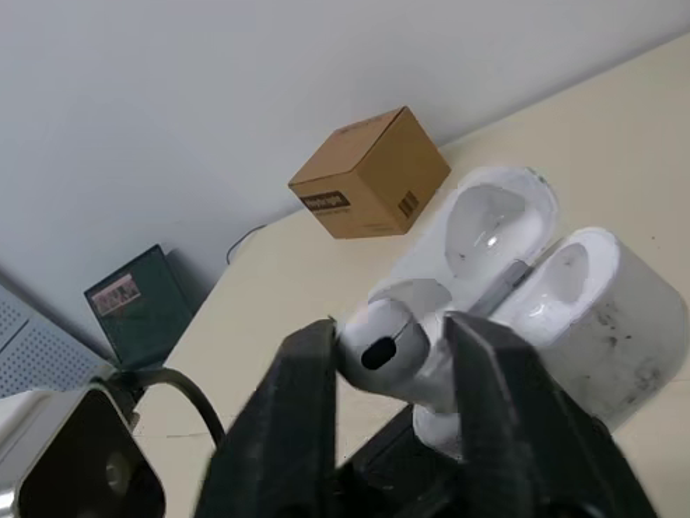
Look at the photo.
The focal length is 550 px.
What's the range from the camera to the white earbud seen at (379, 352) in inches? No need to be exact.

4 inches.

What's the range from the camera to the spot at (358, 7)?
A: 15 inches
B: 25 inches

B

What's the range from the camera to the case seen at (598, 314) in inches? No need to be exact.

3 inches.

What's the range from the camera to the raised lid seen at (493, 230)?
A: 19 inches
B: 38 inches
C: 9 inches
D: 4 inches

D

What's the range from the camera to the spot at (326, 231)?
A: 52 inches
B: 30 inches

B

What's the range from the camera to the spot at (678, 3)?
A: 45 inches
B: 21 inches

B

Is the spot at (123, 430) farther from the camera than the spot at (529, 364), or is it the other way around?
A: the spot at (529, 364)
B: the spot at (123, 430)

B

